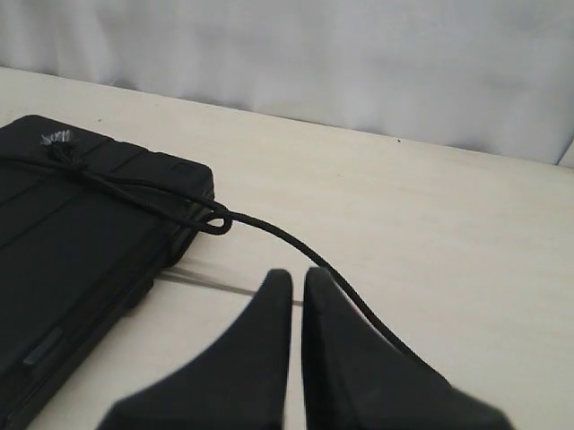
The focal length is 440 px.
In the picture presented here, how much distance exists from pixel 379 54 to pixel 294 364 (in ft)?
1.506

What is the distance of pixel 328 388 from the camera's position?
7.3 centimetres

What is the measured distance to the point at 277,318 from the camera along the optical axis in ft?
0.289

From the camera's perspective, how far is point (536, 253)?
479 mm

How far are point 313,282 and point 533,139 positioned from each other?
67.1 cm

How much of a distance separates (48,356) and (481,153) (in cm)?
63.1

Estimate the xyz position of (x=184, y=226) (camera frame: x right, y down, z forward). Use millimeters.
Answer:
(-80, 23, 350)

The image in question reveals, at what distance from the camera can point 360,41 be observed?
616 mm

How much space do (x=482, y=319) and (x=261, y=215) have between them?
0.230 m

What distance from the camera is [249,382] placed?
63 millimetres

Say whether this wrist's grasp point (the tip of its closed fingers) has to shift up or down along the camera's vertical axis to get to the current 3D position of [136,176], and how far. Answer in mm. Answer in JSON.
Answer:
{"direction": "up", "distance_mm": 51}

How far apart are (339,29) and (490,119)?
258 millimetres

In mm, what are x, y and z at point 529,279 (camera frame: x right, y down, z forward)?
(239, 82, 437)

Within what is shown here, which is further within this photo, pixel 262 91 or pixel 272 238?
pixel 262 91

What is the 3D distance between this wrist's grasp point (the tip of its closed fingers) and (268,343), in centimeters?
4.4

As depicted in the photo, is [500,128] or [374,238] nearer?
[374,238]

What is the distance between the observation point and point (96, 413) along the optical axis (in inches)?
10.66

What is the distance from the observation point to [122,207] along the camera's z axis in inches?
13.39

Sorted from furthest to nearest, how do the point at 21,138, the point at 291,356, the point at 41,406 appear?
1. the point at 21,138
2. the point at 291,356
3. the point at 41,406

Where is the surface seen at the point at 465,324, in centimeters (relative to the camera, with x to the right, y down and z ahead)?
(15.1, 10.8, 37.5)

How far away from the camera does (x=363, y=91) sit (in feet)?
2.144

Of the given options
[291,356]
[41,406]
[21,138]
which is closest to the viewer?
[41,406]

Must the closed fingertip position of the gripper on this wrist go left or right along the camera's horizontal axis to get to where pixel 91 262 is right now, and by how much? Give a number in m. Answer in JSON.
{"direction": "left", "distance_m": 0.128}

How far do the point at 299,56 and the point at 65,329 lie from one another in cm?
49.1

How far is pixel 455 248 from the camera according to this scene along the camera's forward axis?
465 mm

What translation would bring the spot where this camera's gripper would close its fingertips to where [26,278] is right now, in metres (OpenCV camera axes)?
(-0.158, 0.016, 0.149)

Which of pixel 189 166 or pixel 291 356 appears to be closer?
pixel 291 356
